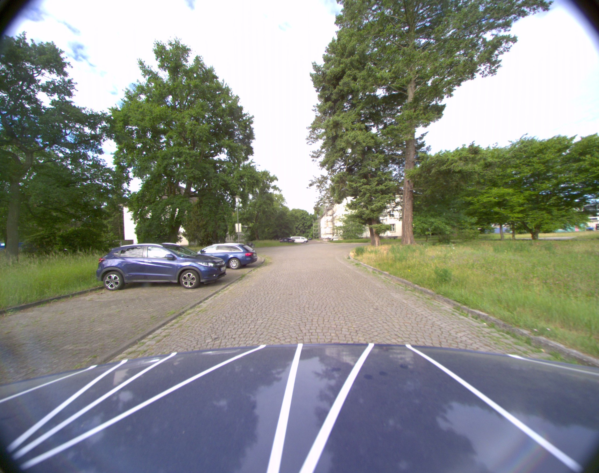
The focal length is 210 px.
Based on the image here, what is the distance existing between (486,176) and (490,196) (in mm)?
14270

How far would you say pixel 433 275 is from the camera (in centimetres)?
664

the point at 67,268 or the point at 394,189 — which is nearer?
the point at 67,268

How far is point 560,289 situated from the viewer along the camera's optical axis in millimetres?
4455

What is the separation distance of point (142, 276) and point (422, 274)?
31.9ft

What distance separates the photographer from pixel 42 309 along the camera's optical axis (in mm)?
5754

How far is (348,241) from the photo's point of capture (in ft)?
147

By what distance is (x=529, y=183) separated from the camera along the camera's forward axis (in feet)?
75.2

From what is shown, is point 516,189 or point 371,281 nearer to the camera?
point 371,281

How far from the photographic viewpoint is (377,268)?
10.2 metres

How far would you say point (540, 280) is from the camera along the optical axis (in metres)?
5.49

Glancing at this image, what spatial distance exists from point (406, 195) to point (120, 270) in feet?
63.9

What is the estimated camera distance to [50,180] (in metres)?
16.0

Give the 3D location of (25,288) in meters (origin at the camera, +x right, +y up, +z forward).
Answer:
(-7.98, -1.45, 6.11)

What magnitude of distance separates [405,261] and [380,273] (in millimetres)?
1495

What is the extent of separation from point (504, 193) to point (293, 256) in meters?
21.8

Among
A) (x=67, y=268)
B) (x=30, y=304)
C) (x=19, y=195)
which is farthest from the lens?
(x=19, y=195)

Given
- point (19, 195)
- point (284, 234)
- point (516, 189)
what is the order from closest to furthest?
point (19, 195)
point (516, 189)
point (284, 234)

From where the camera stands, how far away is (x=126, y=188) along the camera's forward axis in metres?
19.3

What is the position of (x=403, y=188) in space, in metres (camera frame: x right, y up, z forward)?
(10.68, 5.20, 21.86)

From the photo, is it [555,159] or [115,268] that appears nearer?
[115,268]

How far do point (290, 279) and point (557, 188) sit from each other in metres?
31.0

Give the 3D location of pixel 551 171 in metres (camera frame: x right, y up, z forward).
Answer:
(24.08, 6.44, 20.20)
